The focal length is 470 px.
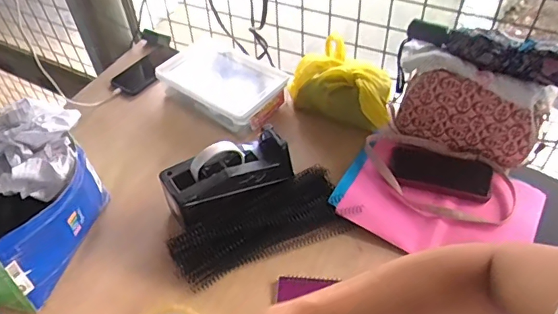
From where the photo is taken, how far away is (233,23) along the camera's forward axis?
1014 millimetres

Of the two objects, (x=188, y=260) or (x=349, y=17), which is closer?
(x=188, y=260)

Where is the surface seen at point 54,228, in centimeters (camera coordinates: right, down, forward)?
(-30.3, 9.7, 63.8)

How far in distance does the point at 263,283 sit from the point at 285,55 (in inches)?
20.50

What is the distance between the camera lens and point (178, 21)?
109.7 centimetres

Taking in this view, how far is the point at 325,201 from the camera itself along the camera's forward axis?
76.3cm

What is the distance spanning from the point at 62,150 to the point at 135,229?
6.60 inches

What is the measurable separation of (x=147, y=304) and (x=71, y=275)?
131 mm

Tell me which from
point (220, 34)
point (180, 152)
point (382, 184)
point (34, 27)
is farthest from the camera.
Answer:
point (34, 27)

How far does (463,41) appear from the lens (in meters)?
0.732

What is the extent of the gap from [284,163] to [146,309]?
30.2cm

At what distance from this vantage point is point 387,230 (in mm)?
733

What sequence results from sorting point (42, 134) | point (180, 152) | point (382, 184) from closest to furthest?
1. point (42, 134)
2. point (382, 184)
3. point (180, 152)

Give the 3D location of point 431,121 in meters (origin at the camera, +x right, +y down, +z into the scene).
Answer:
(0.268, -0.062, 0.829)

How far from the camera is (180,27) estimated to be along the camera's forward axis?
43.45 inches

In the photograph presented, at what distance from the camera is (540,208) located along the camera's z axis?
801mm

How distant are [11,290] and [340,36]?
689 mm

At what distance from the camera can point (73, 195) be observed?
0.659 meters

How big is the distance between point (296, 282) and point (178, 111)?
0.459 m

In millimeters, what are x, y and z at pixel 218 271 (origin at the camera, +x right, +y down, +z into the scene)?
(-90, 170, 697)

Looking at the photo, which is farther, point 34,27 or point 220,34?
point 34,27

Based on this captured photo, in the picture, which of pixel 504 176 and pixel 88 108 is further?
pixel 88 108

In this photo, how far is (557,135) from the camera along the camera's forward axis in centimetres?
85.8
